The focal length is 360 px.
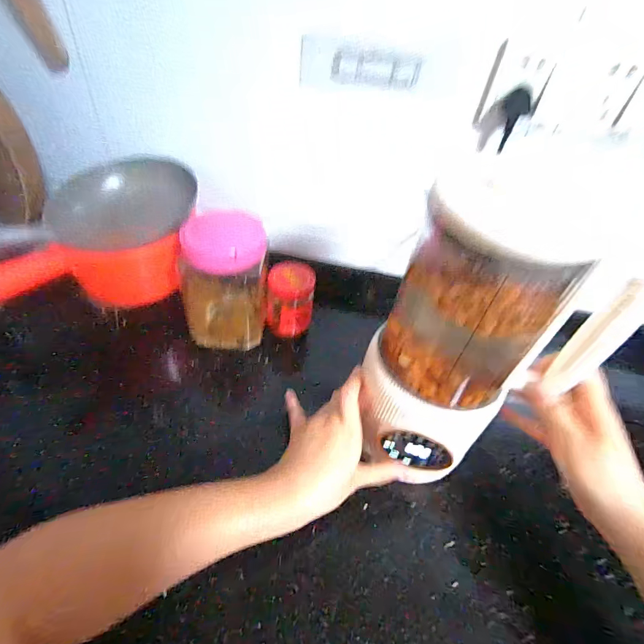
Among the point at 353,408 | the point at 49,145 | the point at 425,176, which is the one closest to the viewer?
the point at 353,408

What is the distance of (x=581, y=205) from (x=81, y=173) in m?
0.910

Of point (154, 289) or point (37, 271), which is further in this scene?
point (154, 289)

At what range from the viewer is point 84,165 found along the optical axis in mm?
505

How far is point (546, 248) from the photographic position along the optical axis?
32.94 inches

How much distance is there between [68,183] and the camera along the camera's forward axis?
0.497 metres

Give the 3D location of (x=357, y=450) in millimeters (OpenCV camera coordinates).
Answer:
(32, 124, 372)

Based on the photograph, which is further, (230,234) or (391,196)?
(391,196)

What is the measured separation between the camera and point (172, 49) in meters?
0.521

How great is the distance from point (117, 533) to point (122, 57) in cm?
60.5

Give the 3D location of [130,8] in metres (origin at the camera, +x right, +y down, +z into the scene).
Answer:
(-0.271, -0.443, 0.459)

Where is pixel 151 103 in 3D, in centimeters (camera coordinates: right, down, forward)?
(-27.5, -35.2, 53.5)

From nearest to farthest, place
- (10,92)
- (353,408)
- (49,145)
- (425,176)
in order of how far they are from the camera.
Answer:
(353,408), (10,92), (49,145), (425,176)

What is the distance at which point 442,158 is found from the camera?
2.385 ft

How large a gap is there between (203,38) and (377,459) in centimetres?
67.0

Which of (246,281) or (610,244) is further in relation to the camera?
(610,244)

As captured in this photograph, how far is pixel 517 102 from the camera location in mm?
410

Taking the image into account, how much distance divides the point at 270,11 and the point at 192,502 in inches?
29.38

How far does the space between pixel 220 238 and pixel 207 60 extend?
378 millimetres

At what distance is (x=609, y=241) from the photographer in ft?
2.507

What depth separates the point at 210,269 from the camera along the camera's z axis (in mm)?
426

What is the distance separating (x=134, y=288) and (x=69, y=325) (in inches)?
3.82

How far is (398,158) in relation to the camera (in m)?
0.748
